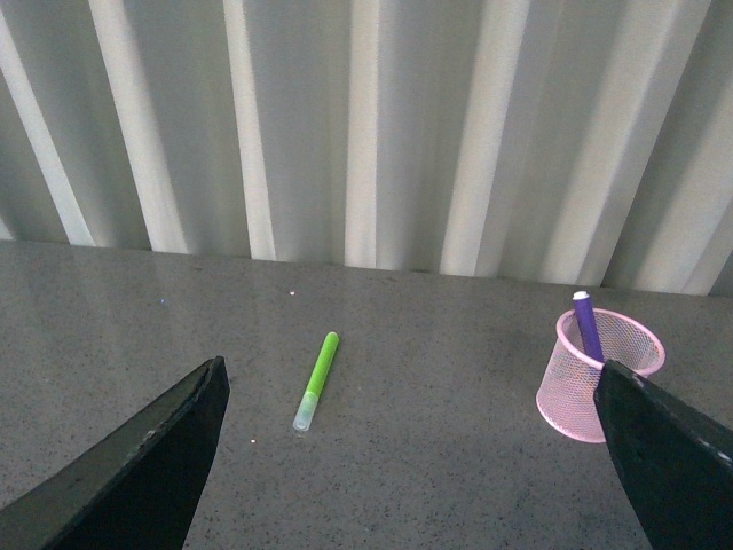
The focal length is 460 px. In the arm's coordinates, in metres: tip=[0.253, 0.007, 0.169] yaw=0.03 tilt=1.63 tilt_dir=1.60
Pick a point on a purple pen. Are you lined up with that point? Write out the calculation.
Purple pen: pixel (581, 298)
Where the gripper would land, going straight down: below the image
Offset right in the image ≈ 0.198 m
Offset up in the image ≈ 0.292 m
Image right, in the arm's axes = (cos(yaw), sin(yaw)) = (cos(0.03), sin(0.03)) = (1.000, 0.030)
Image up, in the arm's axes = (-sin(yaw), cos(yaw)) = (-0.030, 1.000)
Move = offset right · image right + offset up · image up = 0.198 · (1.000, 0.030) + 0.292 · (-0.030, 1.000) = (0.189, 0.298) m
Target = tip + move = (0.253, 0.007) + (0.189, 0.298) = (0.442, 0.305) m
Length of the move = √(0.189² + 0.298²) = 0.353 m
Lined up (within 0.02 m)? 0.353 ≥ 0.02, so no
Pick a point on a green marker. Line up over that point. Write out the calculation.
Green marker: pixel (301, 423)
Where the gripper would land, going straight down: below the image
Offset right in the image ≈ -0.062 m
Offset up in the image ≈ 0.243 m
Image right, in the arm's axes = (cos(yaw), sin(yaw)) = (cos(0.03), sin(0.03)) = (1.000, 0.030)
Image up, in the arm's axes = (-sin(yaw), cos(yaw)) = (-0.030, 1.000)
Move = offset right · image right + offset up · image up = -0.062 · (1.000, 0.030) + 0.243 · (-0.030, 1.000) = (-0.069, 0.241) m
Target = tip + move = (0.253, 0.007) + (-0.069, 0.241) = (0.184, 0.248) m
Length of the move = √((-0.069)² + 0.241²) = 0.251 m
Lined up before the move (within 0.02 m)? 0.251 ≥ 0.02, so no
